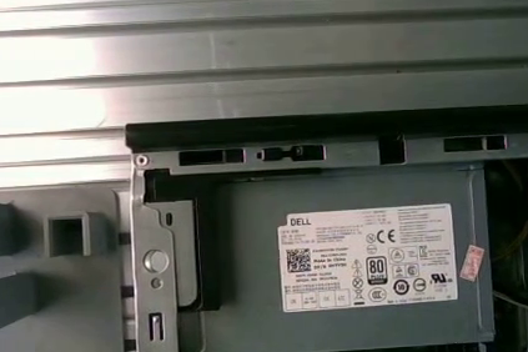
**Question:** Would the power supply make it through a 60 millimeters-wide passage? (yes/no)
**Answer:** No.

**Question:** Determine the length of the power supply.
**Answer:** 137 millimeters.

